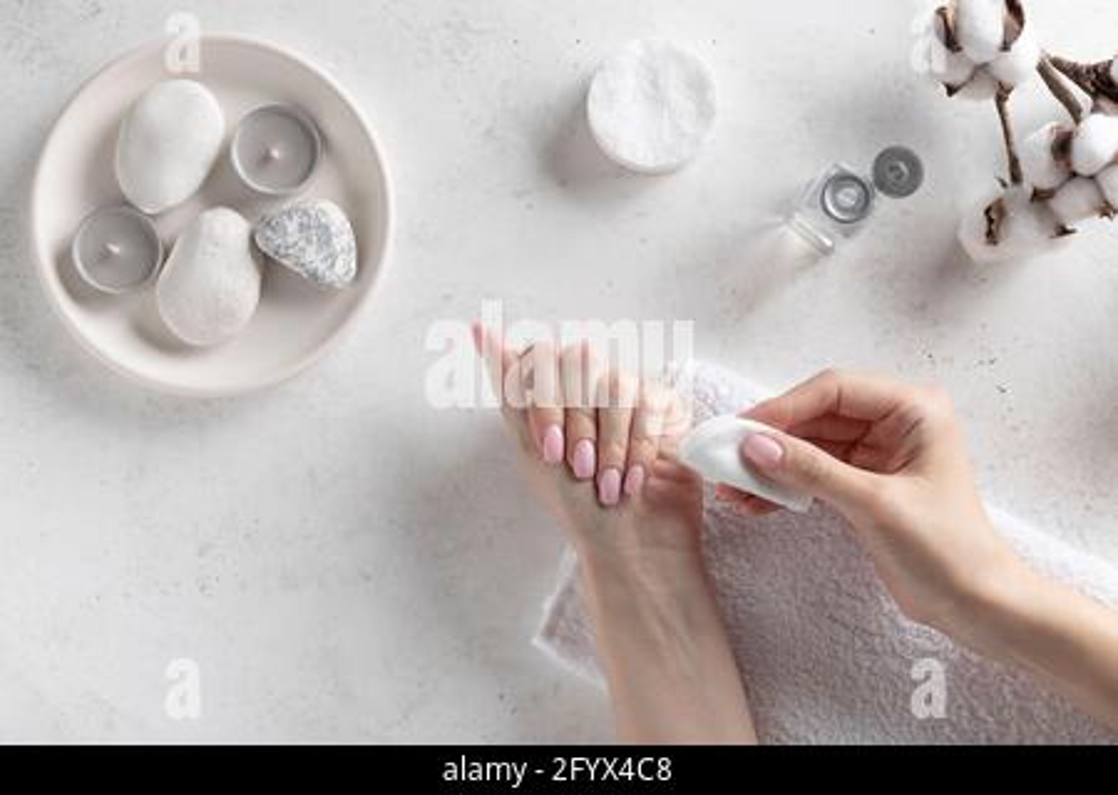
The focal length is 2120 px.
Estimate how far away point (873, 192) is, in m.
0.89
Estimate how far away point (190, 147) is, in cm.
86.6
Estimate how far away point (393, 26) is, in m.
0.90
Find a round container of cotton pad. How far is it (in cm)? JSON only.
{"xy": [652, 108], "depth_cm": 88.3}
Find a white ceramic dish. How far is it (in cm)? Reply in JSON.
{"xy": [284, 291], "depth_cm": 88.0}
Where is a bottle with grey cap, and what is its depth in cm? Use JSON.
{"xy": [853, 197], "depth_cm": 88.6}
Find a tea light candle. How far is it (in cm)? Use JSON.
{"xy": [118, 249], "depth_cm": 87.0}
